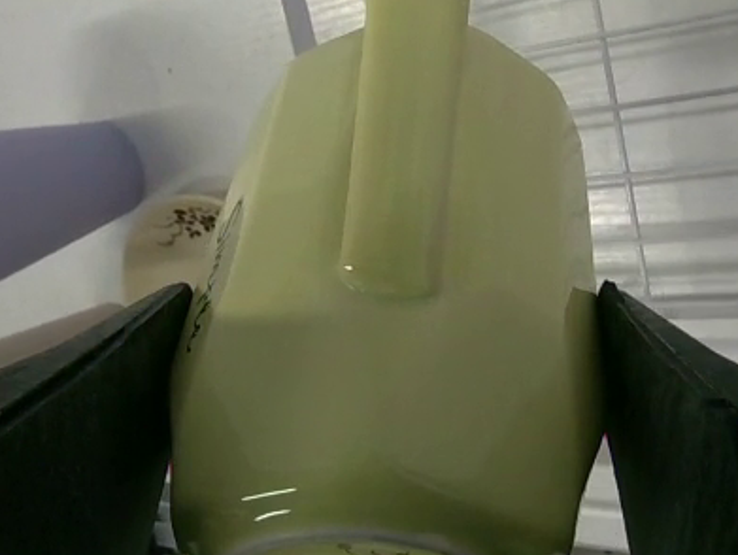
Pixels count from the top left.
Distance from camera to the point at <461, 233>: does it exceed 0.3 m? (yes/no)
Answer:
no
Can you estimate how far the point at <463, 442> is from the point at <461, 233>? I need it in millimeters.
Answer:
33 mm
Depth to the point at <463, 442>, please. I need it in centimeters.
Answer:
10.4 cm
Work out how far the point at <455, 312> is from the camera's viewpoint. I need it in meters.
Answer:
0.111 m
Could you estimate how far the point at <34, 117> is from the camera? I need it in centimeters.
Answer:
49.7 cm
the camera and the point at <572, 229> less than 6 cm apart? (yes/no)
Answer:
no
